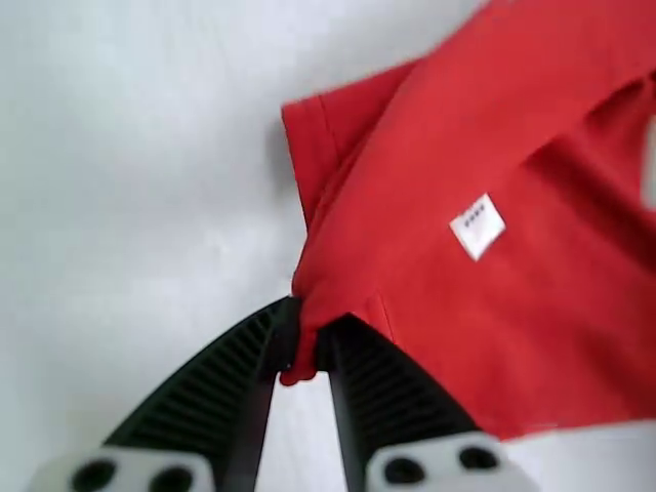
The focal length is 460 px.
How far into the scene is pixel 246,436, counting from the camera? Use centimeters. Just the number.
9.1

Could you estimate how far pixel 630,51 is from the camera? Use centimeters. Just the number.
15.1

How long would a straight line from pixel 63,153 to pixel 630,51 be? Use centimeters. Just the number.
21.7

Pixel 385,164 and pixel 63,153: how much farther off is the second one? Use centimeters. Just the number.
5.2

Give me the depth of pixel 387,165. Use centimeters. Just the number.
14.4

